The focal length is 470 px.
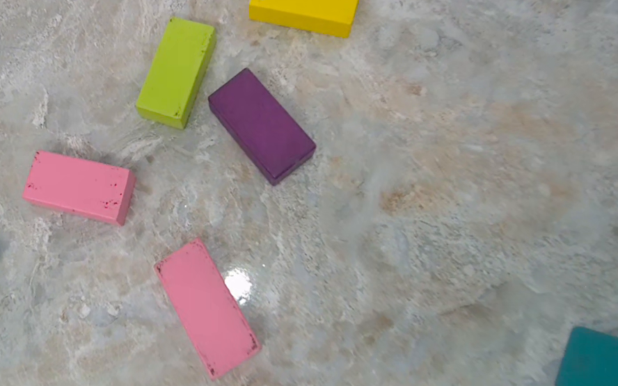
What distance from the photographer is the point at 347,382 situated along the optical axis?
9.81 inches

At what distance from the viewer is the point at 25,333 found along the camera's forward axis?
230 millimetres

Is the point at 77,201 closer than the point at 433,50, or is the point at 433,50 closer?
the point at 77,201

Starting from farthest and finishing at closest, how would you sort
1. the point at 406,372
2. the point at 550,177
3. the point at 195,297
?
the point at 550,177, the point at 406,372, the point at 195,297

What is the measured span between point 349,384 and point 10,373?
177mm

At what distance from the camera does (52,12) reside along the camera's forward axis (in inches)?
11.11

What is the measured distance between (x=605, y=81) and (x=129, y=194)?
0.262m

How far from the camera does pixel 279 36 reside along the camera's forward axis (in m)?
0.295

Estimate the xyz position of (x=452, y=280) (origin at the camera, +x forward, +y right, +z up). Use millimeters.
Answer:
(269, 66, -40)

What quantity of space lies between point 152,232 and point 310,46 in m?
0.142

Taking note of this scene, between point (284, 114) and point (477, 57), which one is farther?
point (477, 57)

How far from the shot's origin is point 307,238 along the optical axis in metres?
0.265

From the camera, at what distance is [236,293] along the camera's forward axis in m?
0.252

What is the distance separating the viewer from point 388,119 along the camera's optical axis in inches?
11.34

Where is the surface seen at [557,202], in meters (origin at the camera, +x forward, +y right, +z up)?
(0.286, 0.117, -0.004)

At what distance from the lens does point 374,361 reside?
25.4 centimetres

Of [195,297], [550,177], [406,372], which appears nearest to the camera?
[195,297]

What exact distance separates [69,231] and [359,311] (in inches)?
6.40

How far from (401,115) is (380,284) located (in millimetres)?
89

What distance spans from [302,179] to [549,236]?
120 mm

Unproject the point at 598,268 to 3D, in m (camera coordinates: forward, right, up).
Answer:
(0.280, 0.130, -0.032)

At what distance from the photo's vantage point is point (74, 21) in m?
0.282

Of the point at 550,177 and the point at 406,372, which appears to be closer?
the point at 406,372
